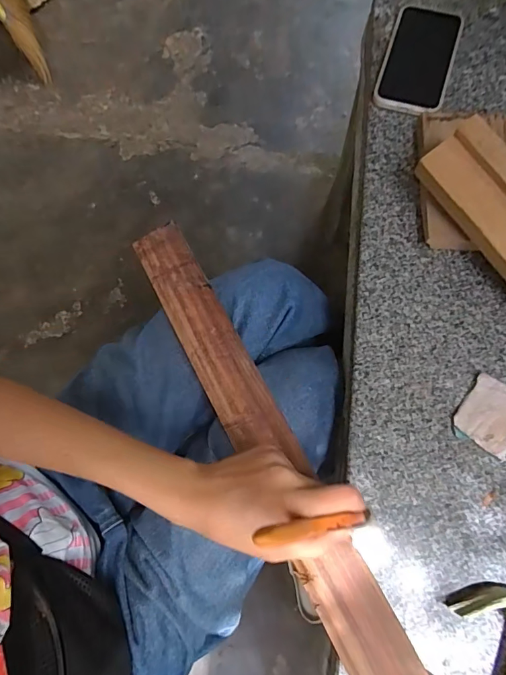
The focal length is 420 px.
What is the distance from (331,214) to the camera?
43.54 inches

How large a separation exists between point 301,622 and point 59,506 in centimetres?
70.2

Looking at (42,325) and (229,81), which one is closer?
(42,325)

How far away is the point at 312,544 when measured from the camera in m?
0.28

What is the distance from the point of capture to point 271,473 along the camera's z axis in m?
0.28

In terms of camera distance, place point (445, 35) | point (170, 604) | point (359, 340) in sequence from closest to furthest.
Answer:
point (170, 604)
point (359, 340)
point (445, 35)

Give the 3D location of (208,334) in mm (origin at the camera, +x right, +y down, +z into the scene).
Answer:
(-46, -1, 423)

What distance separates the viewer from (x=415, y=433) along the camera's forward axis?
39.8 centimetres

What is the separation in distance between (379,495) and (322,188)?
98.6 centimetres

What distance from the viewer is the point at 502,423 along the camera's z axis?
1.290ft

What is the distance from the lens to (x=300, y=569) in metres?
0.34

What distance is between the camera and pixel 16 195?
1.24 meters

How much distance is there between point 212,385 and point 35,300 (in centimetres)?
91.3

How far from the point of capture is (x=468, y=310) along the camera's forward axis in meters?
0.44

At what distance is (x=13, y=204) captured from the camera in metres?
1.23

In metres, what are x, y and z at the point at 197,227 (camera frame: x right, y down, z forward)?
(-0.155, -0.299, 1.185)

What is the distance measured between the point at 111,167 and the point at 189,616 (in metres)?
1.22

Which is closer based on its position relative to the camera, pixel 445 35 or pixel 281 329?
pixel 281 329

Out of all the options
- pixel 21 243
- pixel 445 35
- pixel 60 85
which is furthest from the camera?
pixel 60 85

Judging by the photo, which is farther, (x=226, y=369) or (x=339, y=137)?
(x=339, y=137)

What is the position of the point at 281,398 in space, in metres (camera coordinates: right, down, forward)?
(0.029, 0.064, 0.426)

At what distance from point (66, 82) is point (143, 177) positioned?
1.382ft

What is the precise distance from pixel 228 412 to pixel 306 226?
844 millimetres
